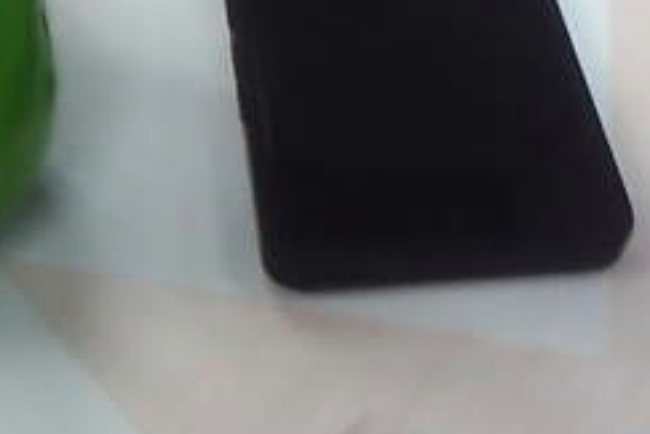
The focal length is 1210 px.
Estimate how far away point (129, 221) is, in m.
0.254
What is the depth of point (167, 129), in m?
0.270
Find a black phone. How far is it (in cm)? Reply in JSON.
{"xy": [423, 129], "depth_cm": 26.5}
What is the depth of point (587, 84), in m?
0.283
